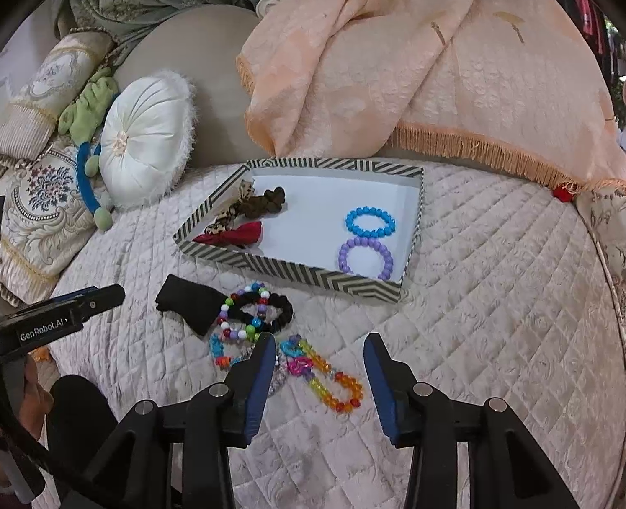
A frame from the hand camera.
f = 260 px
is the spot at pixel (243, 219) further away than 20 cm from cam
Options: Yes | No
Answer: Yes
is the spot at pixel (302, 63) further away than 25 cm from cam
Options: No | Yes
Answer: Yes
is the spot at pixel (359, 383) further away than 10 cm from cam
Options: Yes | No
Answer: Yes
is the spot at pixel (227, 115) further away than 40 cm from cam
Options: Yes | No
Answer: Yes
